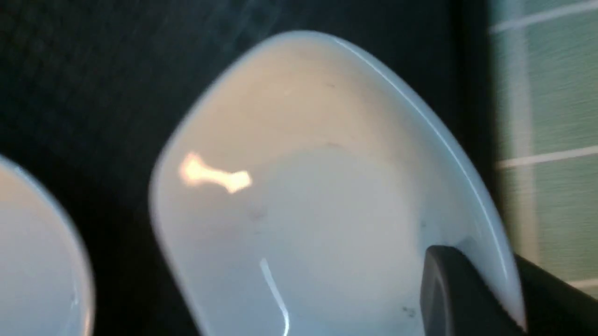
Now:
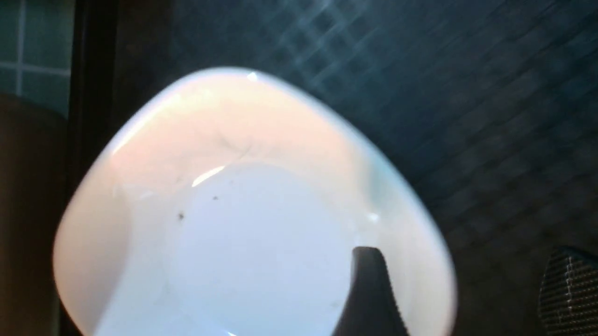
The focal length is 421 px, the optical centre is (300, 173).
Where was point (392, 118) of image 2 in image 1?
[61, 134]
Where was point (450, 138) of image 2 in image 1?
[101, 135]
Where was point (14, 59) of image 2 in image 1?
out of view
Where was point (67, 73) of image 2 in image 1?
out of view
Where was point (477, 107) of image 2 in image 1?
[109, 106]
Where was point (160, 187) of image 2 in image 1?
out of view
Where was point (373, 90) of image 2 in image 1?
[43, 119]
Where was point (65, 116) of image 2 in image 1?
out of view
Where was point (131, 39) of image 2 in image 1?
out of view
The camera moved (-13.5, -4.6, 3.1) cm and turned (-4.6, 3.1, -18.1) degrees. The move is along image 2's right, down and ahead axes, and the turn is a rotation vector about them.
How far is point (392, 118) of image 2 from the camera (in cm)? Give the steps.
Same point in image 1: (61, 134)
Lens distortion: small
With the camera's turn undone = (61, 134) rotated by (4.6, -3.1, 18.1) degrees = (56, 18)
Shift in x = 56 − 392 = -336 px
Pixels from centre = 56 − 300 = -244 px
Depth = (focal length × move right − pixels from centre × move ahead) ÷ shift = (421 × (-13.5) − (-244) × 3.1) ÷ (-336) = (-5683.5 − (-756.4)) ÷ (-336) = -4927.1 ÷ (-336) = 14.7 cm
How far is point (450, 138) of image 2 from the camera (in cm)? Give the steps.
Same point in image 1: (101, 135)
Lens distortion: small
With the camera's turn undone = (101, 135) rotated by (4.6, -3.1, 18.1) degrees = (97, 33)
Shift in x = 97 − 450 = -353 px
Pixels from centre = 97 − 300 = -203 px
Depth = (focal length × move right − pixels from centre × move ahead) ÷ shift = (421 × (-13.5) − (-203) × 3.1) ÷ (-353) = (-5683.5 − (-629.3)) ÷ (-353) = -5054.2 ÷ (-353) = 14.3 cm
